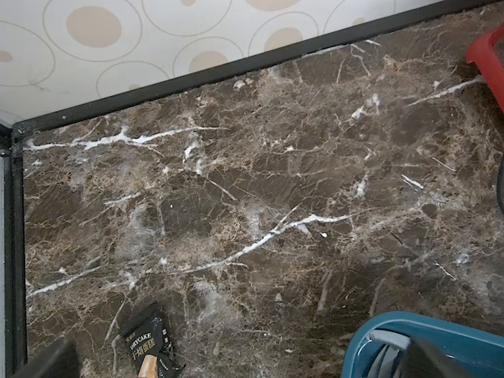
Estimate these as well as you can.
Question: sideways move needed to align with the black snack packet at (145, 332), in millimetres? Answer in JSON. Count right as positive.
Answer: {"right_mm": -101}

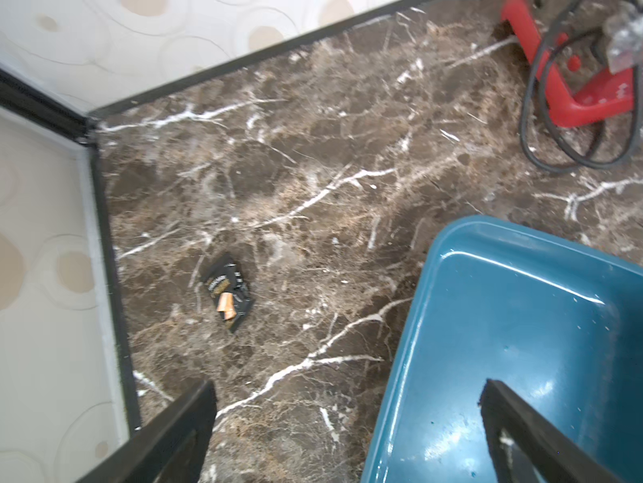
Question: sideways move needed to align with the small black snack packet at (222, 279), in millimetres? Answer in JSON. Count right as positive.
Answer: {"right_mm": -154}

